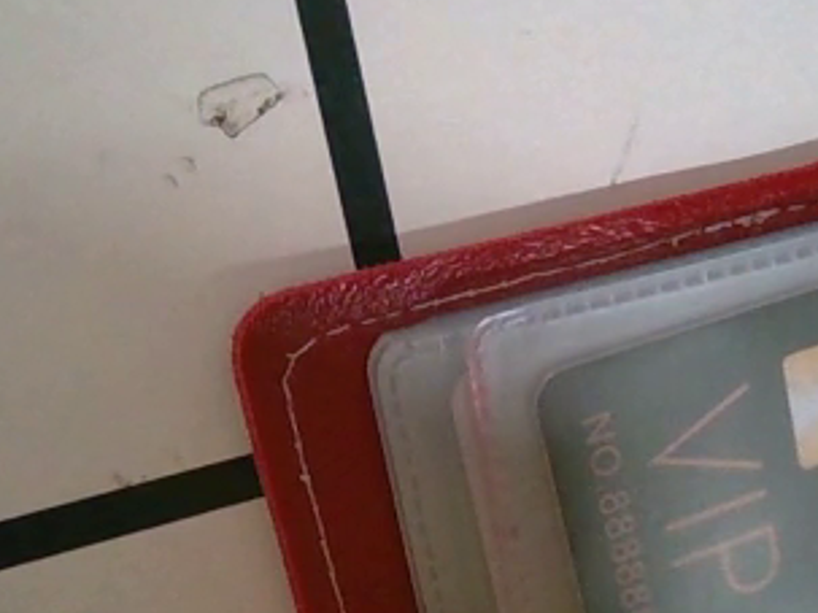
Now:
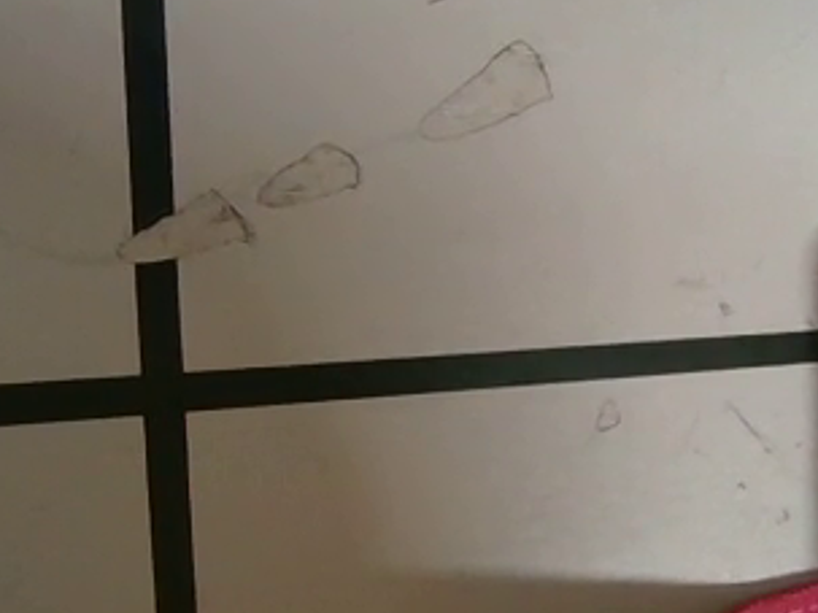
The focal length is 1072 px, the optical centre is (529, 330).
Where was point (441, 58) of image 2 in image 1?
out of view
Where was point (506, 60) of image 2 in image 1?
out of view
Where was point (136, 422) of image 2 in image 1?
out of view
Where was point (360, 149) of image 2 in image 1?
out of view
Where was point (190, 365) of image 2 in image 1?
out of view
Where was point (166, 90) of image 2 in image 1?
out of view
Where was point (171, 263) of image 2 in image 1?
out of view
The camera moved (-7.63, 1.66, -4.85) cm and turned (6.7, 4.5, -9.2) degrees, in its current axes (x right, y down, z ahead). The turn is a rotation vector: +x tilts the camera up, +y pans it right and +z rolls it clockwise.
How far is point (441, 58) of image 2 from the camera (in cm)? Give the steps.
In image 1: out of view, so can't triangulate
Depth by eye ≈ 11.1 cm
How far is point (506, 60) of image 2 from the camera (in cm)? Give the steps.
In image 1: out of view, so can't triangulate
Depth by eye ≈ 11.3 cm
